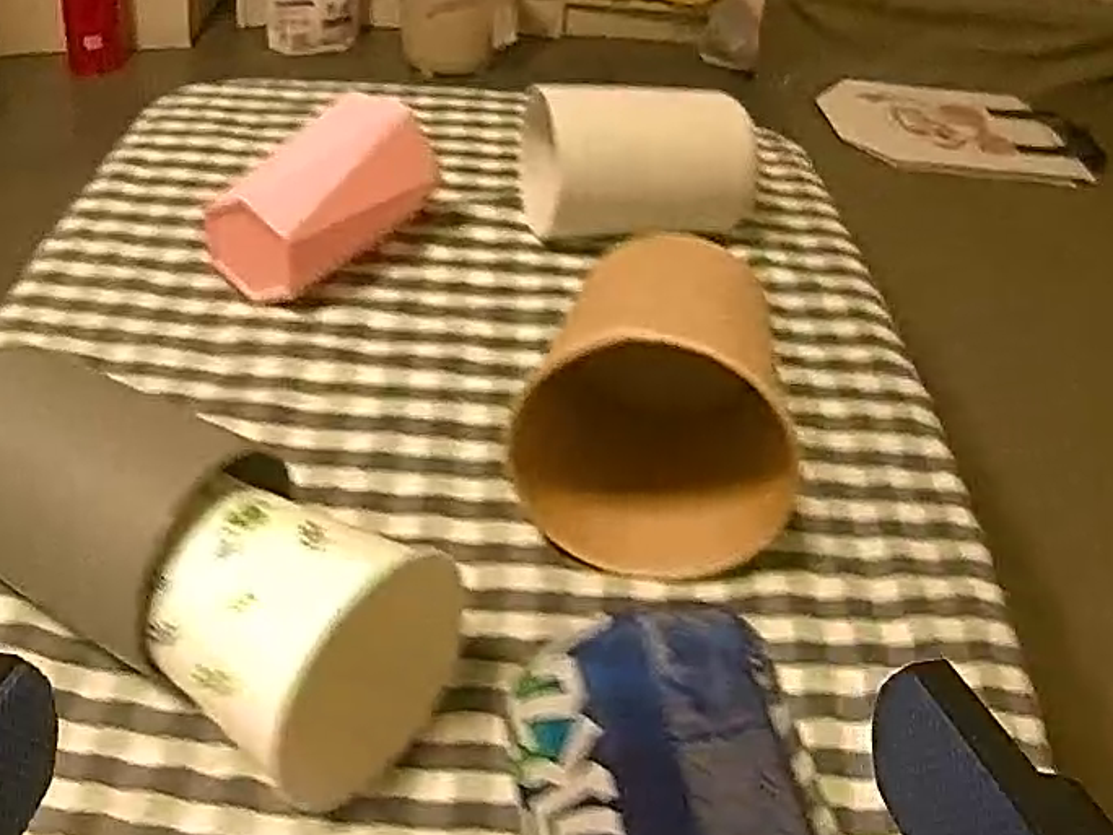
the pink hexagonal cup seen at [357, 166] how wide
My estimate is 5.6 centimetres.
